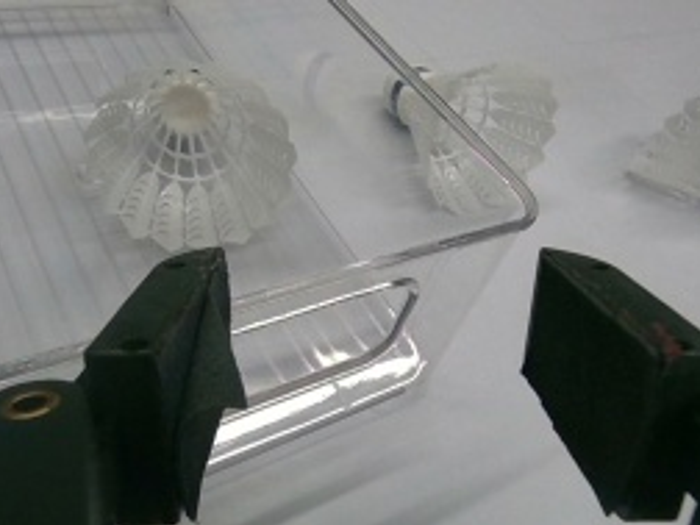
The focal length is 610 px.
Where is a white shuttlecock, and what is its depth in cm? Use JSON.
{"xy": [193, 154], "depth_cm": 22.6}
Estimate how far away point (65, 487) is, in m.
0.062
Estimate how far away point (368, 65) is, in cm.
32.1
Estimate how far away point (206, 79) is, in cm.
22.0
